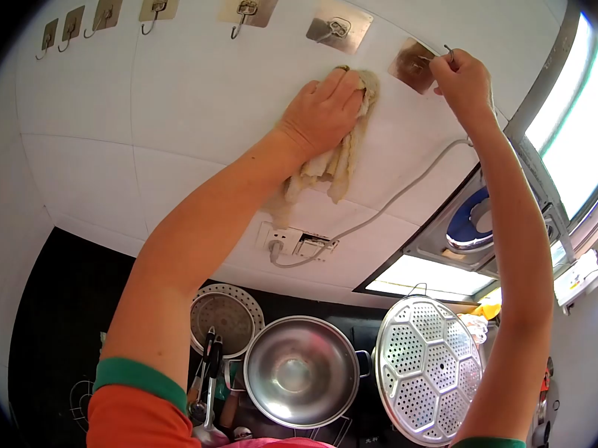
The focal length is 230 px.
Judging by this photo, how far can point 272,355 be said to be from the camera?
0.54 m

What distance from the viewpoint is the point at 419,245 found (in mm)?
487

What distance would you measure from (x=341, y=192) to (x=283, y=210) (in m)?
0.11

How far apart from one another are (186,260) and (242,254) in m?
0.45

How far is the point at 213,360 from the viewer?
1.530ft

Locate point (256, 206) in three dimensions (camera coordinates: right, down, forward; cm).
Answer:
(-4.6, -1.9, 24.4)

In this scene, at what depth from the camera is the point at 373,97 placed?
0.819ft

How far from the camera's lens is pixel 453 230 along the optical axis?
50.0 centimetres

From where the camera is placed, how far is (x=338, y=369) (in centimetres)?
53.5

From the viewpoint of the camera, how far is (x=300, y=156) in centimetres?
26.3

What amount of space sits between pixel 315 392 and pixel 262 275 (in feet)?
1.20

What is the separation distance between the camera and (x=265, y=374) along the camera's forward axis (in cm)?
49.6

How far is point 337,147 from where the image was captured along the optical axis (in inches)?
12.18

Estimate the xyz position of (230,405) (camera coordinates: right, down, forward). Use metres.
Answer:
(-0.168, 0.426, 0.403)

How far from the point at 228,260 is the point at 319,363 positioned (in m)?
0.39

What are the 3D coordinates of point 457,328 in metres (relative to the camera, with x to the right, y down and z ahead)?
(0.539, 0.351, 0.585)
